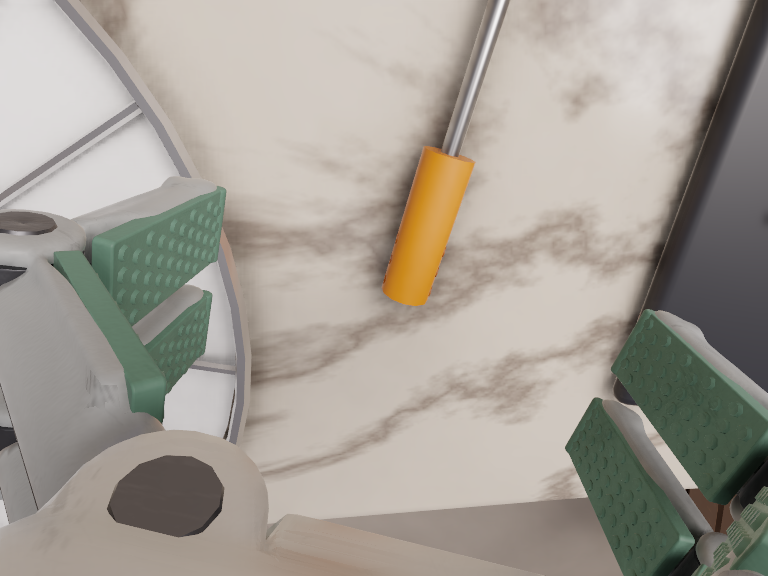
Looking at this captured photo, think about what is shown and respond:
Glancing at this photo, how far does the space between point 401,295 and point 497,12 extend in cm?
11.3

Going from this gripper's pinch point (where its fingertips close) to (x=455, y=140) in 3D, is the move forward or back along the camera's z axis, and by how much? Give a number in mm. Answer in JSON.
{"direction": "forward", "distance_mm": 52}

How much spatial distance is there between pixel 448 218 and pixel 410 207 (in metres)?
0.016

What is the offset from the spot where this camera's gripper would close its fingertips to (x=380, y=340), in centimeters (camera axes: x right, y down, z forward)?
(-1.0, 1.5, 10.7)

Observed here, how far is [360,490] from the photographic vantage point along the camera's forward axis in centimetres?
27.9

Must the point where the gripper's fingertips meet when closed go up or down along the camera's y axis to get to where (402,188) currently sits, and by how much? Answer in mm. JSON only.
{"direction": "up", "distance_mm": 56}

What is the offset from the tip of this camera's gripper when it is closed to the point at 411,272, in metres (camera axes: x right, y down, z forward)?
(0.004, -0.018, 0.067)

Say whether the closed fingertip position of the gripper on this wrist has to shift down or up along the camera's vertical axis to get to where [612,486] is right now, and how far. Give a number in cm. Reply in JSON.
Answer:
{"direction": "down", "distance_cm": 3.8}

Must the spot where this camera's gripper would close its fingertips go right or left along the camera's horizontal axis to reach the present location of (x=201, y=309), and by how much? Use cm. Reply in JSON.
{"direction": "left", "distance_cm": 5.7}

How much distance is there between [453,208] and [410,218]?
1.8cm

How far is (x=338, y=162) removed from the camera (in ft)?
0.657

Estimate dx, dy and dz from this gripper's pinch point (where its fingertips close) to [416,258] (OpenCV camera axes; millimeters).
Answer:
(6, -24, 65)

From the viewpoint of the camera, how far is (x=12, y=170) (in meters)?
0.201

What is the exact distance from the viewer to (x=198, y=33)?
0.599 feet

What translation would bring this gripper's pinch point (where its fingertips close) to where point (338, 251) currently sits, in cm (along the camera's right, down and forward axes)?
(-3.0, -2.9, 8.9)

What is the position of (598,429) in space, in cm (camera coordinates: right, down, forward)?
(5.9, 3.9, 12.6)

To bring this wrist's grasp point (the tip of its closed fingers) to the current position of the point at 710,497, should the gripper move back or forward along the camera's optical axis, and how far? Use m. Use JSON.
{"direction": "back", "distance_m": 0.041}

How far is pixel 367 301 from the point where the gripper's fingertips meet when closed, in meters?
0.100

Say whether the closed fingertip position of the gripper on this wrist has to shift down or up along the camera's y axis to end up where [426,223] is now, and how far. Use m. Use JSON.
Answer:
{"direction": "up", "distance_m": 0.038}

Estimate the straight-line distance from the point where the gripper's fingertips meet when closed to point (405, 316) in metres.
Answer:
0.101
